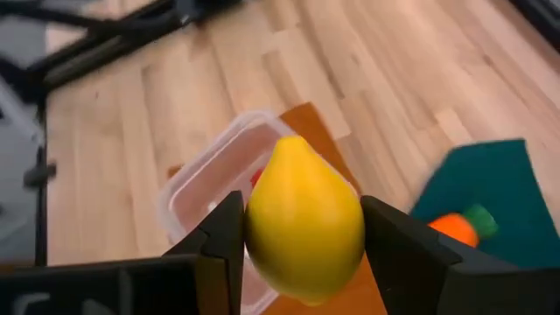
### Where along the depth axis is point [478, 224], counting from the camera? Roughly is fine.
0.26m.

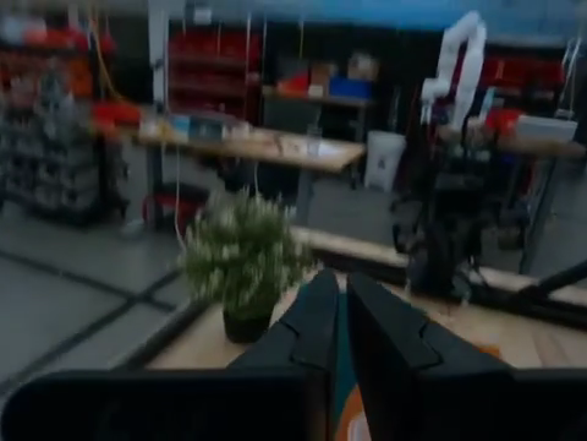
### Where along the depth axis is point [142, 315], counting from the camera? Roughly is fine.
2.18m.

